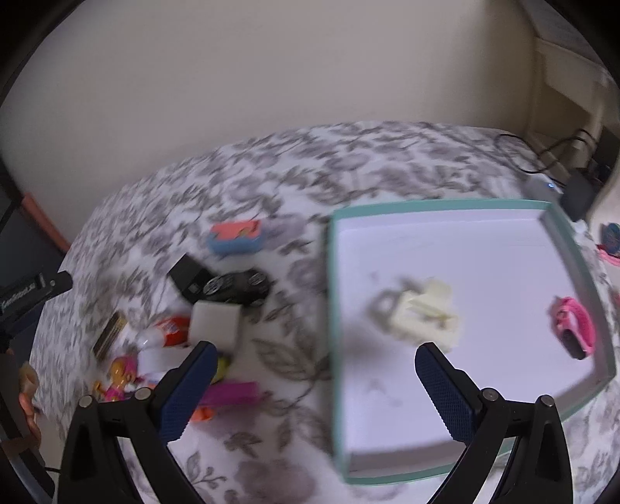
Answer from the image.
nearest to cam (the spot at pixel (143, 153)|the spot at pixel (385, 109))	the spot at pixel (385, 109)
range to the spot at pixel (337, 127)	39.7 cm
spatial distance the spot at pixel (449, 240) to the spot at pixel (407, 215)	5.2 cm
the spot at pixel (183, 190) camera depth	39.2 cm
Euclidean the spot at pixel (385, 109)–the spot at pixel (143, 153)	64.0 cm
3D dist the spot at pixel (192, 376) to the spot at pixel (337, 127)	46.1 cm
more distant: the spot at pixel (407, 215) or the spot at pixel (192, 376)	the spot at pixel (407, 215)
